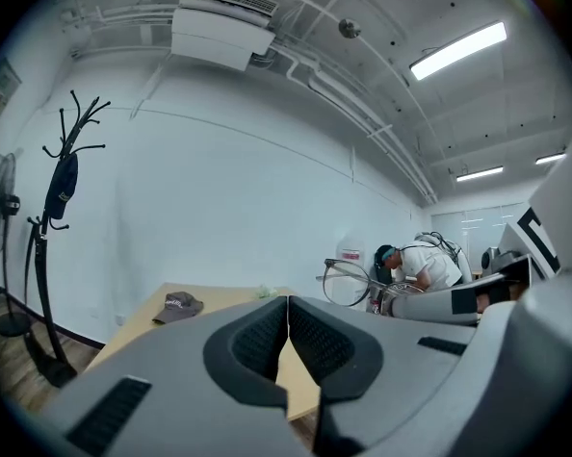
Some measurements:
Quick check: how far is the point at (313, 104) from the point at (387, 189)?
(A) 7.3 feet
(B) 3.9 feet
(A)
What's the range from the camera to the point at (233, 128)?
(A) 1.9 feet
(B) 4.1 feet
(B)
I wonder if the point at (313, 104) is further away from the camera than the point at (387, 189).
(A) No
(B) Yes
(A)
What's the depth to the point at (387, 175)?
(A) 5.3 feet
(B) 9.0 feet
(B)
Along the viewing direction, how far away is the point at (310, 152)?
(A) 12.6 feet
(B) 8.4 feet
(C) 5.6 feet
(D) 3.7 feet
(C)
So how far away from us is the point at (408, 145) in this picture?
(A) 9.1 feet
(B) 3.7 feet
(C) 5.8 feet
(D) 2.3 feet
(A)
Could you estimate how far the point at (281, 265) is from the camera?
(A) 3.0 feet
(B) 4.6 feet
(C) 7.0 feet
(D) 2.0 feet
(B)
